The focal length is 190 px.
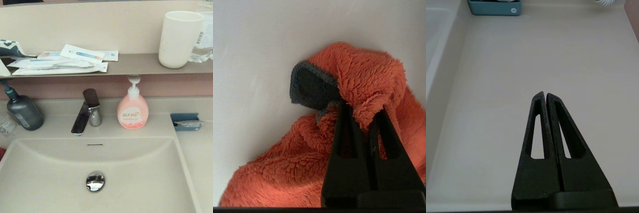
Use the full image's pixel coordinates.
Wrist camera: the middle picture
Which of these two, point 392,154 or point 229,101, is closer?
point 392,154

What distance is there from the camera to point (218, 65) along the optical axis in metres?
0.142

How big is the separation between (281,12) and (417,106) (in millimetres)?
113

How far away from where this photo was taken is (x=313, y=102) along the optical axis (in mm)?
136

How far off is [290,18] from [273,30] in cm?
1.4

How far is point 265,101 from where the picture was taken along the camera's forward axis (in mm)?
145

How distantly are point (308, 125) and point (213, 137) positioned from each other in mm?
74

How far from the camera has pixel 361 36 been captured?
13.3cm

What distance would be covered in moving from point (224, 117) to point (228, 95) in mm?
17

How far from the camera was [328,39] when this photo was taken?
0.135 meters

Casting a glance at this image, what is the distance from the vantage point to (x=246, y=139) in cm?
15.0

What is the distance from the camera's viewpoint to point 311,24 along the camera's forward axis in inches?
5.28

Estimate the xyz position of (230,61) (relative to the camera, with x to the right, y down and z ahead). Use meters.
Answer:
(-0.061, -0.031, 0.141)

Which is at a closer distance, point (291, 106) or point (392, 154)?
point (392, 154)

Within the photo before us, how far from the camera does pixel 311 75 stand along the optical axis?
0.429 feet

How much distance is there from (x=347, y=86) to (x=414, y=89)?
64 millimetres

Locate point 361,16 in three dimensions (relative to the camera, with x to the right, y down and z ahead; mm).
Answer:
(29, -63, 131)

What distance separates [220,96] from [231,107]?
1.1 centimetres

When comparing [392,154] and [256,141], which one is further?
[256,141]

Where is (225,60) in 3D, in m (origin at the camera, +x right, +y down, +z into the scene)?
(-0.064, -0.032, 0.141)

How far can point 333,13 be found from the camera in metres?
0.132
